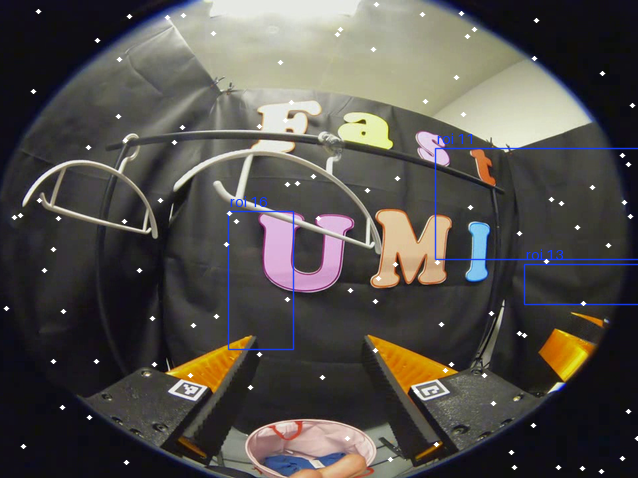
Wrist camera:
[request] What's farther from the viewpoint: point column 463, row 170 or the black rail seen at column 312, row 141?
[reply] point column 463, row 170
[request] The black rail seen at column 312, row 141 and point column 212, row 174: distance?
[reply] around 53.8 cm
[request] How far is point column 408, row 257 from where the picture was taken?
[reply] around 68.4 cm
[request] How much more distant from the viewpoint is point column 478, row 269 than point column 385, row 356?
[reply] around 58.6 cm
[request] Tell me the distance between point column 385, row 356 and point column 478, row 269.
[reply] around 86.2 cm
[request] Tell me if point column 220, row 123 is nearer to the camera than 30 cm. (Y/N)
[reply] N
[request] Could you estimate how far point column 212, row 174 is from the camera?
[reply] around 67.6 cm
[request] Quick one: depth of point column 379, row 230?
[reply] around 68.5 cm
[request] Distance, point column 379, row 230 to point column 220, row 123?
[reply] around 81.2 cm
